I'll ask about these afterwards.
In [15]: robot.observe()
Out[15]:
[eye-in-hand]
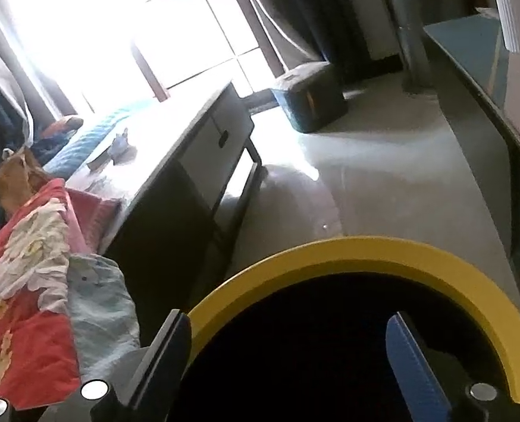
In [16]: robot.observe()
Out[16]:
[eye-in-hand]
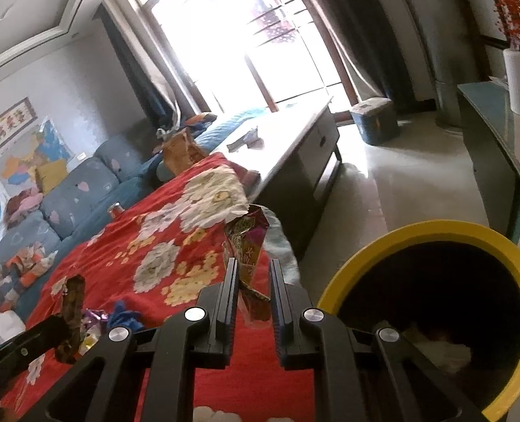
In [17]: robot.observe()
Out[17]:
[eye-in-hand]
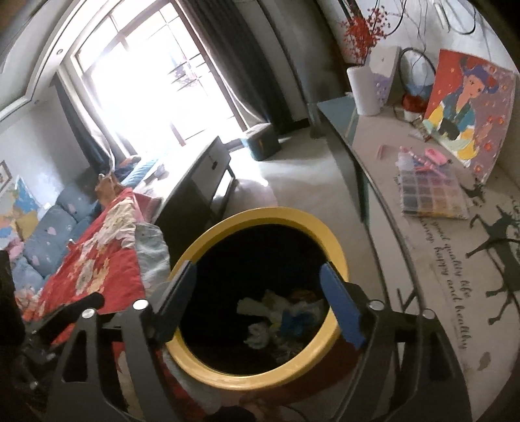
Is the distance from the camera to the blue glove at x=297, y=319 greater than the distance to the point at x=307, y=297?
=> No.
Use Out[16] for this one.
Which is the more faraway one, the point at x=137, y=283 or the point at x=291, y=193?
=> Looks like the point at x=291, y=193.
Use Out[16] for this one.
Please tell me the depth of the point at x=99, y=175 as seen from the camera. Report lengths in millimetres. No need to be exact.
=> The camera is 2348 mm from the point at x=99, y=175.
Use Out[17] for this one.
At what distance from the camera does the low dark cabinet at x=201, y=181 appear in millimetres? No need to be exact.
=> Maybe 1138 mm.
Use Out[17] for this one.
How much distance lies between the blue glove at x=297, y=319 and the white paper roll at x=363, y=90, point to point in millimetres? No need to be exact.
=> Approximately 756 mm.
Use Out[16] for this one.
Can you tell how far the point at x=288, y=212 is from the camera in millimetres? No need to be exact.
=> Roughly 951 mm from the viewpoint.
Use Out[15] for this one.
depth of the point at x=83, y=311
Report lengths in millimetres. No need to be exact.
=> The camera is 334 mm from the point at x=83, y=311.
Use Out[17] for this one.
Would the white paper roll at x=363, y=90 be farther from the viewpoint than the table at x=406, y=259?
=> Yes.
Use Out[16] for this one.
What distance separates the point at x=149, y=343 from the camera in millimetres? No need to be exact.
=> About 68 mm from the camera.
